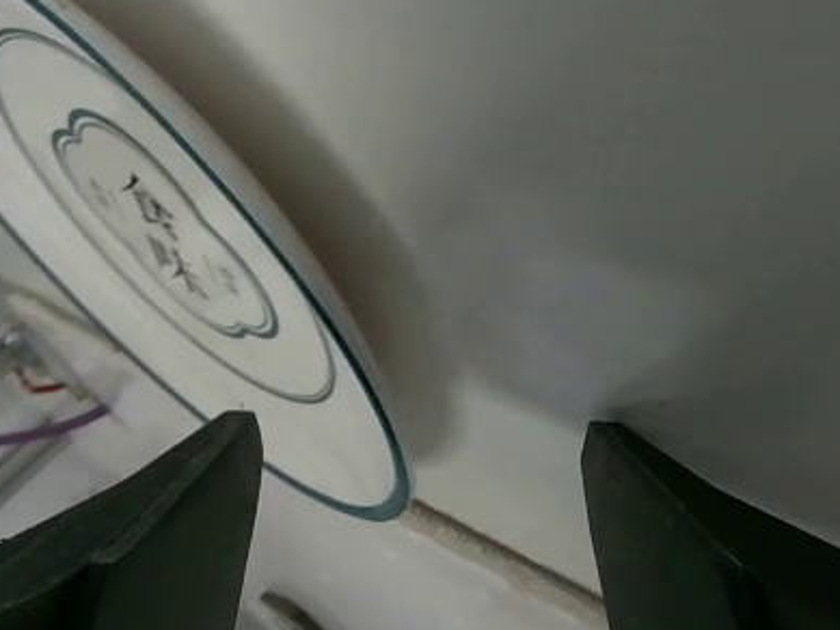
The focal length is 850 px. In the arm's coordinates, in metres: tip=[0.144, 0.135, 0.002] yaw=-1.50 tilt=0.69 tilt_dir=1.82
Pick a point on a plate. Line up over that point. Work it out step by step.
Plate: pixel (98, 167)
Going straight down, the gripper lands at: (481, 367)
Gap right in the image ≈ -0.109 m
Gap up in the image ≈ -0.012 m, after correcting for the viewing angle (in raw pixels, the point is above the landing spot)
Image right, in the arm's axes = (cos(yaw), sin(yaw)) = (cos(-1.50), sin(-1.50)) = (0.071, -0.997)
Image up, in the arm's axes = (-sin(yaw), cos(yaw)) = (0.997, 0.071)
Move = gap right × image right + gap up × image up = -0.109 × (0.071, -0.997) + (-0.012) × (0.997, 0.071) = (-0.020, 0.108) m
Goal = tip + move = (0.144, 0.135) + (-0.020, 0.108) = (0.124, 0.243) m
Distance to move = √((-0.020)² + 0.108²) = 0.110 m
Lined up to begin with (within 0.02 m)? 0.110 ≥ 0.02, so no
